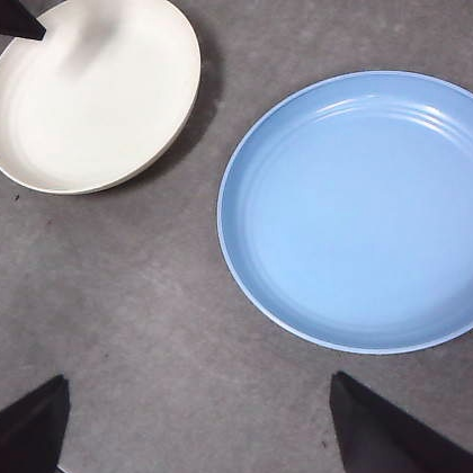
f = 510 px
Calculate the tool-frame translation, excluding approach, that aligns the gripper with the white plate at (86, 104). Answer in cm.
Left by 9.9 cm / up by 4.5 cm
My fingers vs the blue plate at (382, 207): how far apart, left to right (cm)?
Right by 12.5 cm
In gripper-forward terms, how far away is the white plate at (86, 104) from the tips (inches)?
14.3 in
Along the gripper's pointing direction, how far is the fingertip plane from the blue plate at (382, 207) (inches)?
9.3 in
